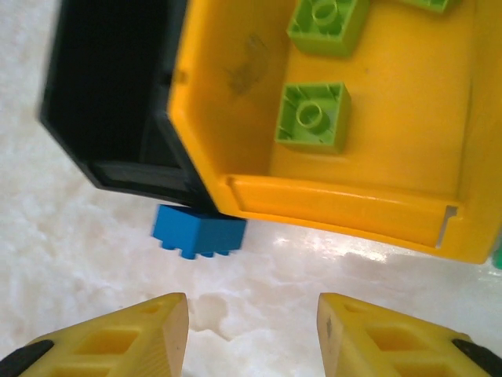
Question: The orange-yellow bin at (420, 159) is the destination. Which way should the lime green brick at (314, 113) be pushed: left or right?
(1) right
(2) left
Answer: 1

Question: To steer the gripper toward the lime green brick at (314, 113), which vertical direction in the image is correct?
(1) up
(2) down
Answer: 1

Question: Along the gripper's pointing axis, does a displacement of 2 in leave the fingertips short of the plane level with the lime green brick at (314, 113)?
(1) Yes
(2) No
Answer: 1

